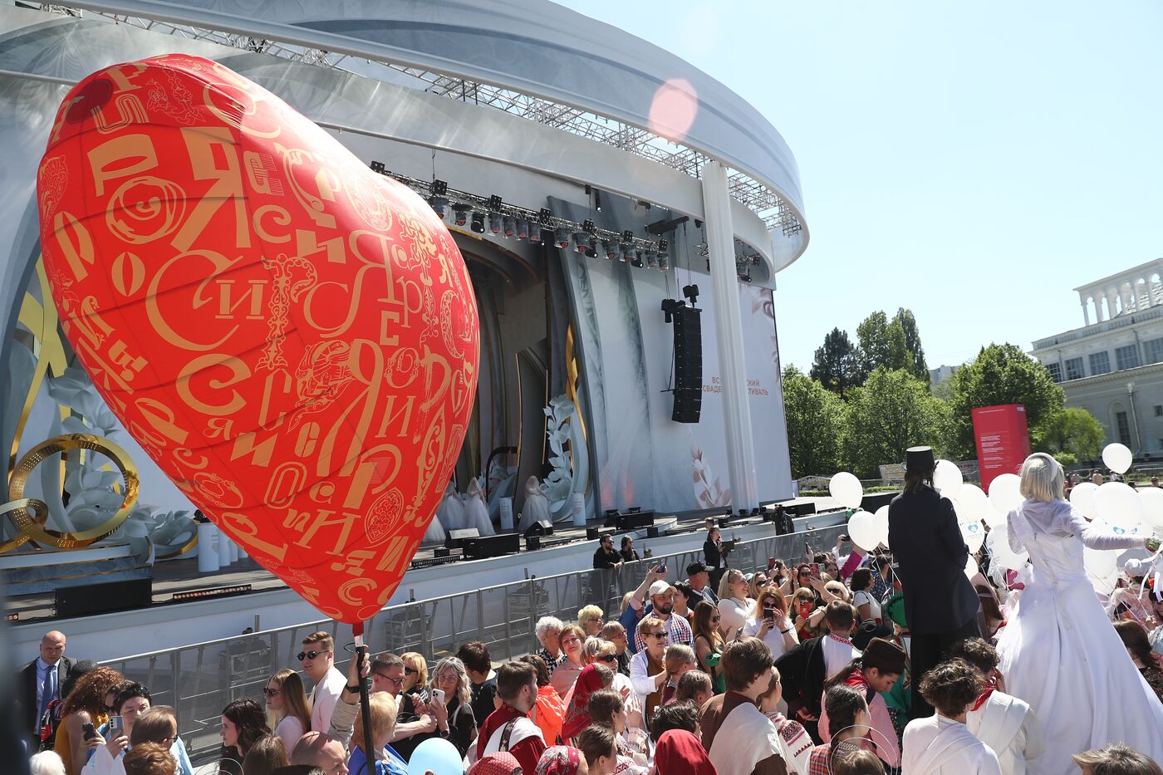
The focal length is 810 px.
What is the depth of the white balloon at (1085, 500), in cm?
733.6
